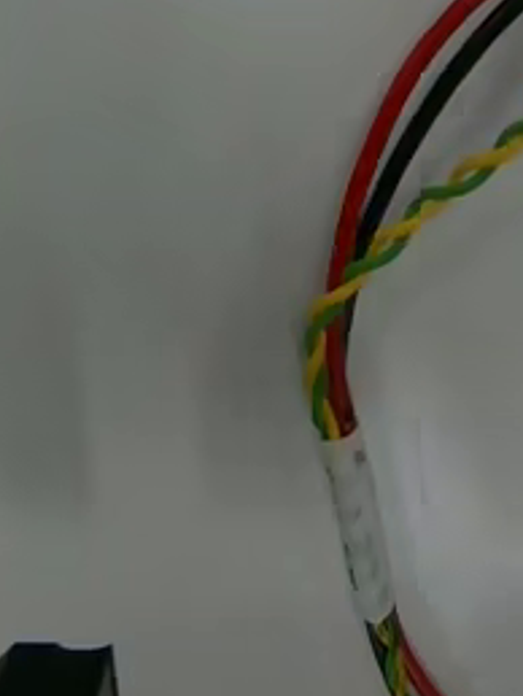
Q: Out of pixel <300, 686> and pixel <190, 44>, which one is the farther away? Tell me briefly.
A: Pixel <300, 686>, it's more distant.
Q: What's the range from the camera to pixel <71, 349>, in millimeters? Tell me briefly.
A: It's roughly 116 mm from the lens.
Q: What is the distance between the camera and pixel <252, 508>, in millimeters? Tell me briefly.
A: I'd estimate 123 mm.
Q: Say the depth of pixel <370, 449>. Give it in millimeters. Tell me briefly.
A: Somewhere near 118 mm.
Q: How far back from the lens is pixel <12, 443>, in millimeters? Tell me briefly.
A: Looks like 122 mm.
